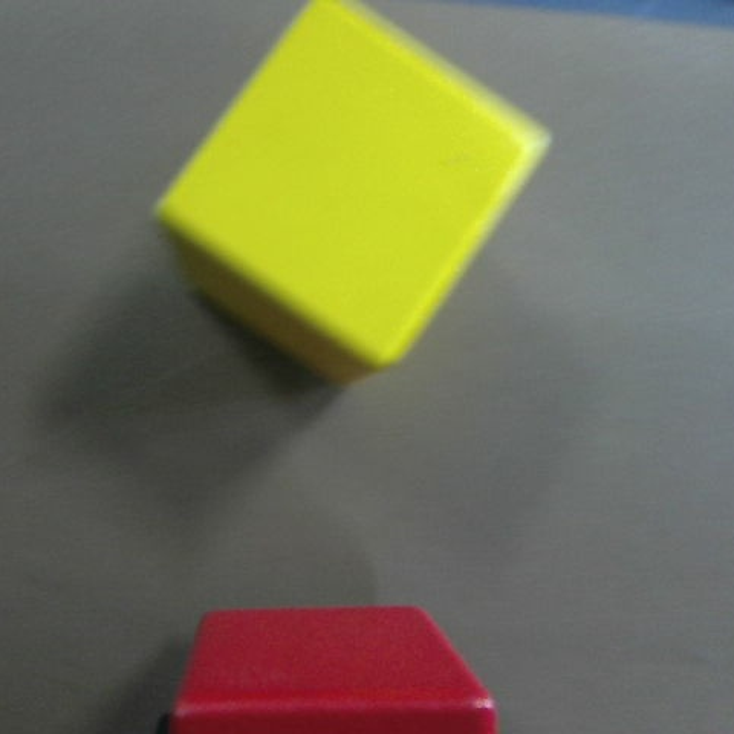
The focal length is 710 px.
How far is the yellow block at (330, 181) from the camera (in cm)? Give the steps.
Physical span ≈ 4.9 cm
Endpoints: (228, 110), (461, 273)
Span in the image = √((461 - 228)² + (273 - 110)²) = 284 px
Distance from the camera = focal length · physical span / span in the image = 710 · 4.9 / 284 = 12.3 cm
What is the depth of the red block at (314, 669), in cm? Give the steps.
Physical span ≈ 4.7 cm
Endpoints: (185, 669), (470, 669)
Span in the image = 470 - 185 = 285 px
Distance from the camera = focal length · physical span / span in the image = 710 · 4.7 / 285 = 11.7 cm
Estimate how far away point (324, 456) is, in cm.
16.7
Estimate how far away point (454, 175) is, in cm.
12.1
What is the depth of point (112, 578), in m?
0.17
